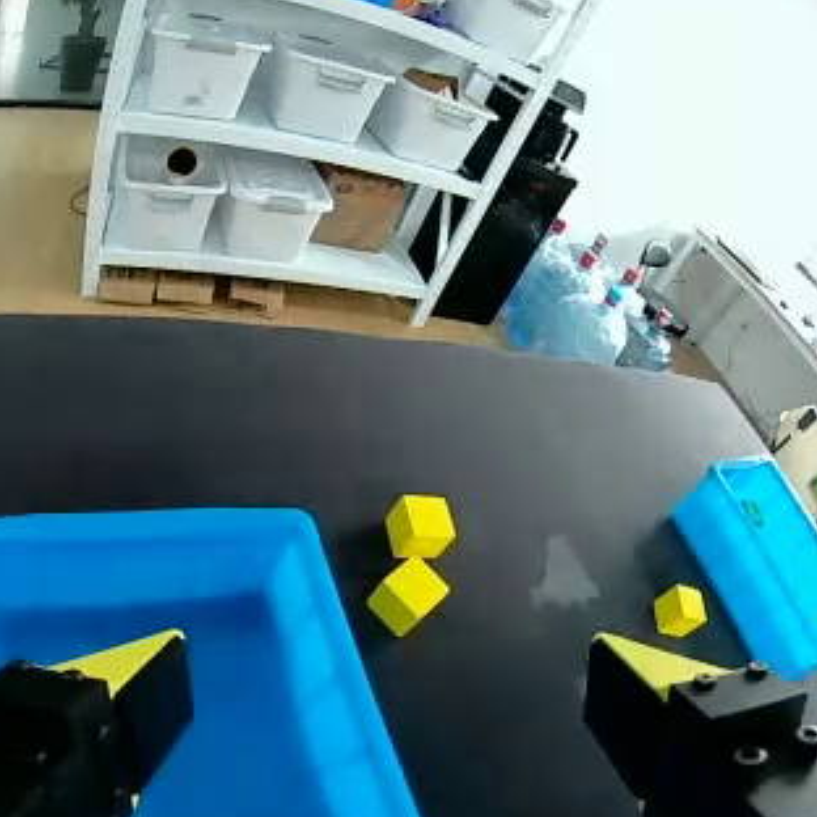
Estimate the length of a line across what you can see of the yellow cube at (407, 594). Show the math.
Real span ≈ 4.2 cm
Edges: (382, 620), (434, 568)
Span in the image = √((434 - 382)² + (620 - 568)²) = 74 px
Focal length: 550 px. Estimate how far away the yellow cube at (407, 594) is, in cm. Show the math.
Depth = focal length × real span / span in the image = 550 × 4.2 / 74 = 31.2 cm
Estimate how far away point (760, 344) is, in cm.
266.2
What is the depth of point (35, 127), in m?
1.924
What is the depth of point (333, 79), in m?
1.165
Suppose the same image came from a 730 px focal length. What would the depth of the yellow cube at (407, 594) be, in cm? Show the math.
Depth = focal length × real span / span in the image = 730 × 4.2 / 74 = 41.4 cm
